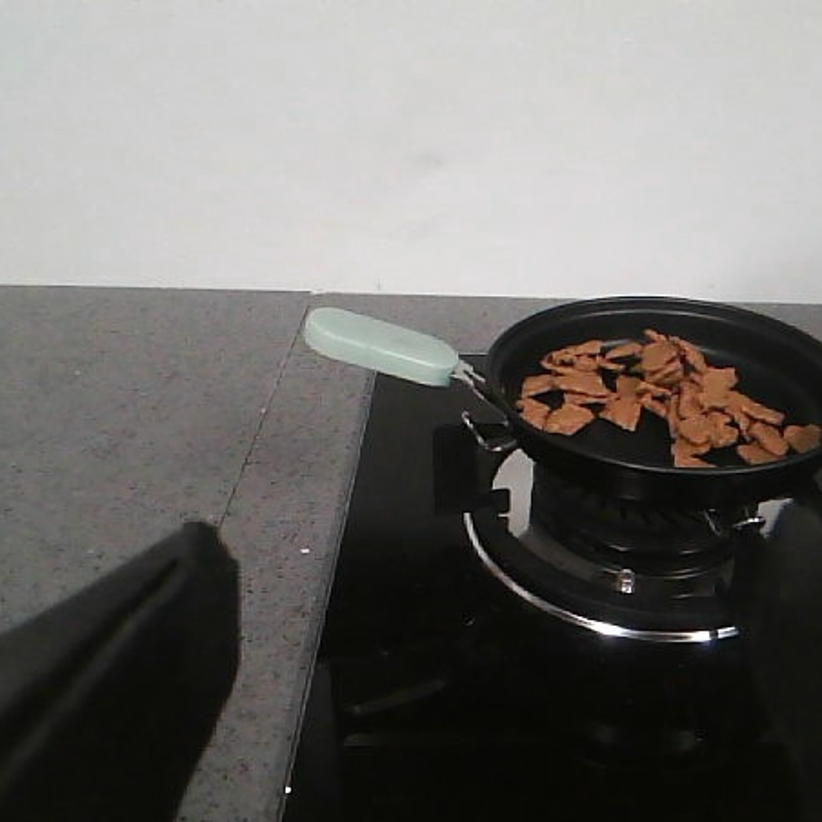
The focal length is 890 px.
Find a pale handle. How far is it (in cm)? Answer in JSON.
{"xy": [350, 337], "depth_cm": 36.3}
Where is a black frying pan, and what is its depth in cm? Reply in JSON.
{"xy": [786, 368], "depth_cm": 44.8}
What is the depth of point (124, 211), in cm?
64.8
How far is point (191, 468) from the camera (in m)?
0.483
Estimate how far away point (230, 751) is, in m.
0.330
